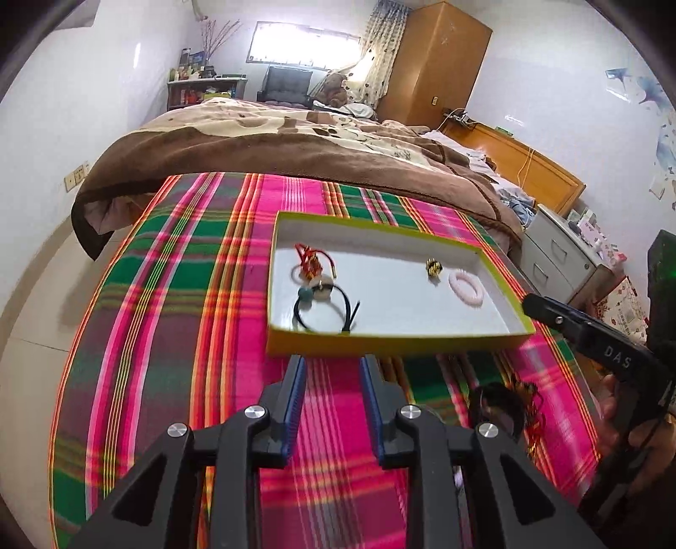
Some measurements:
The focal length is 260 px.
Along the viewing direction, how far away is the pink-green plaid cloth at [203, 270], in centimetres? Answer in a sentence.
The camera is separated from the pink-green plaid cloth at [203, 270] by 21.7 centimetres.

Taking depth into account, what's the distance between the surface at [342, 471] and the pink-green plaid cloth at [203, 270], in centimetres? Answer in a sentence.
From the surface at [342, 471] to the pink-green plaid cloth at [203, 270] it is 20.1 centimetres.

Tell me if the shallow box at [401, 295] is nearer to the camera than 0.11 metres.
no

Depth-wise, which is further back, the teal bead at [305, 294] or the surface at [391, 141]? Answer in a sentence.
Between the teal bead at [305, 294] and the surface at [391, 141], the more distant from the lens is the surface at [391, 141].

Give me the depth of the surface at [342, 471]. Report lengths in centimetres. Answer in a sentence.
Relative to the camera, the surface at [342, 471] sits at a depth of 13.2 centimetres.

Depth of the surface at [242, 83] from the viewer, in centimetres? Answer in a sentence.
Relative to the camera, the surface at [242, 83] sits at a depth of 180.9 centimetres.

